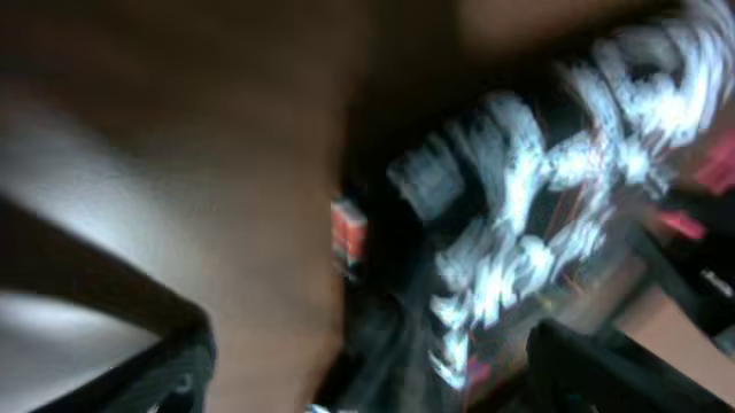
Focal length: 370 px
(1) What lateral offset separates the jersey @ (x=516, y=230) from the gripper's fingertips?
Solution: 4.2 cm to the right
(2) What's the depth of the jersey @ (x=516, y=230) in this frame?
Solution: 10.5 cm
